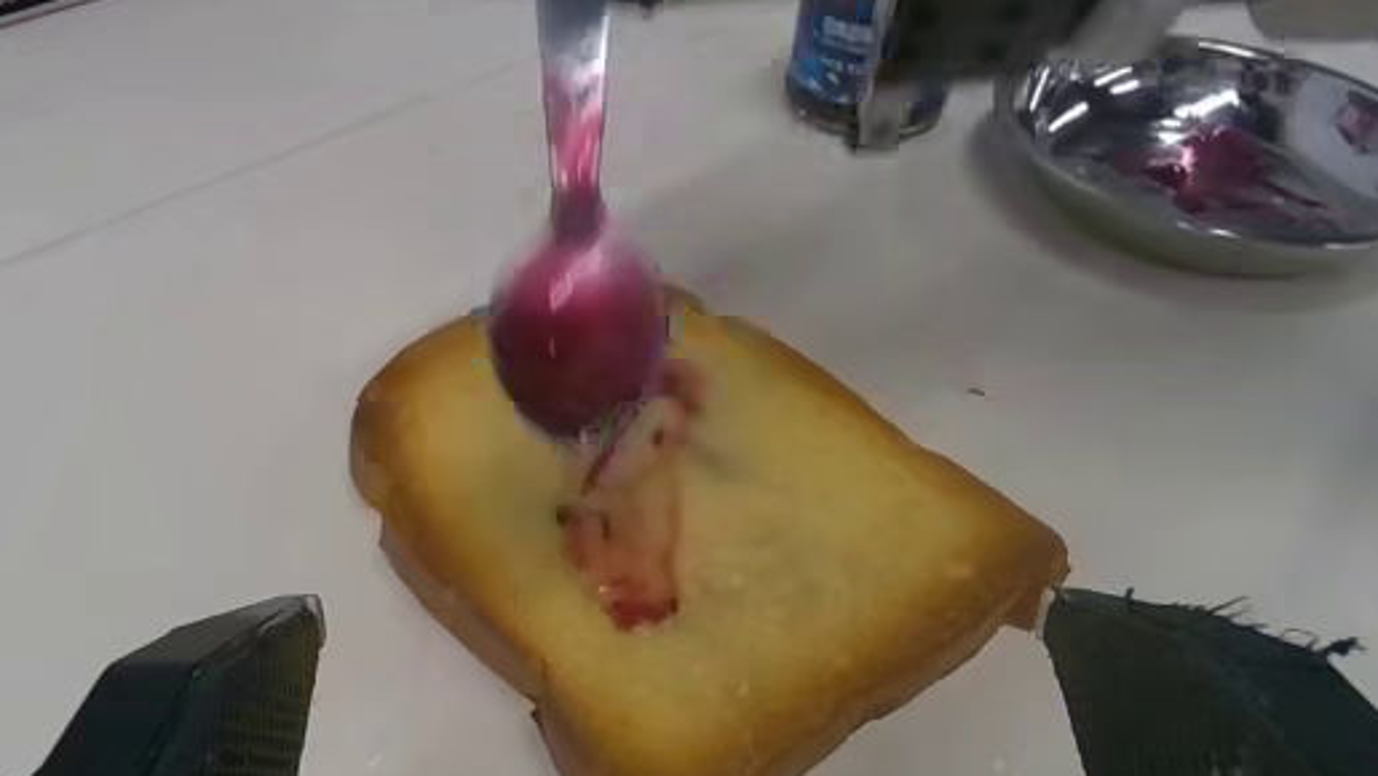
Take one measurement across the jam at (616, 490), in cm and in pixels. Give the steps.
Real span: about 2.3 cm
Opposite edges: (568, 485), (680, 498)
Span in pixels = sqrt((680 - 568)^2 + (498 - 485)^2) = 113 px
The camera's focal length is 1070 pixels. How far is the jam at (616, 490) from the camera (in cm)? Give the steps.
Distance from the camera = focal length * real span / span in pixels = 1070 * 2.3 / 113 = 21.8 cm
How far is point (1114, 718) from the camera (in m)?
0.089
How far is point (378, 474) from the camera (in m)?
0.225
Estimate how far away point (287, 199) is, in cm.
32.6
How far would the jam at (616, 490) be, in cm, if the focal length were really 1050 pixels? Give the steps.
Distance from the camera = focal length * real span / span in pixels = 1050 * 2.3 / 113 = 21.4 cm
